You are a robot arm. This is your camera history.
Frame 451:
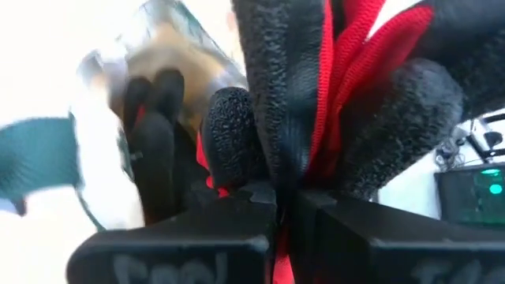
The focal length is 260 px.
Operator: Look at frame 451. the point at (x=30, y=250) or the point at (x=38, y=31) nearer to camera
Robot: It's the point at (x=30, y=250).
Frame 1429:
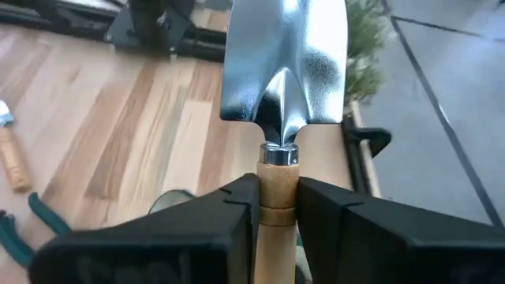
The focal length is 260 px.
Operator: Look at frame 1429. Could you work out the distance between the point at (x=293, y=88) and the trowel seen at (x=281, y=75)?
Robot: roughly 0.006 metres
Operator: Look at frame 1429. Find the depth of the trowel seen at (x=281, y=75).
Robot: That's 0.094 metres.
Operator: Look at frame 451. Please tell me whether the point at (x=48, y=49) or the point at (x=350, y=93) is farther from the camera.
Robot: The point at (x=48, y=49) is further.
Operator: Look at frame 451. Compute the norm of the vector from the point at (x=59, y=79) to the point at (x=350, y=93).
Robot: It comes to 0.233 metres.
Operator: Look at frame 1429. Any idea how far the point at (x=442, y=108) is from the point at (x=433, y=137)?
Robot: The distance is about 0.380 metres.
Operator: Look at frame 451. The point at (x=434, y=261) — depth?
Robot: It's 0.039 metres away.
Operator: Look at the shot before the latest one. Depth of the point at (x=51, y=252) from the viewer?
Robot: It's about 0.183 metres away.
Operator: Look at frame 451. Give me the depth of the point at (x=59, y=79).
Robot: The point at (x=59, y=79) sits about 0.209 metres away.
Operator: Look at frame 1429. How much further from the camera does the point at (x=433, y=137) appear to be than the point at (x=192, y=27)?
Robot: Estimated 1.262 metres.
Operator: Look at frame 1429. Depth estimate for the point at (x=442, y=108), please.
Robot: I'd say 1.967 metres.
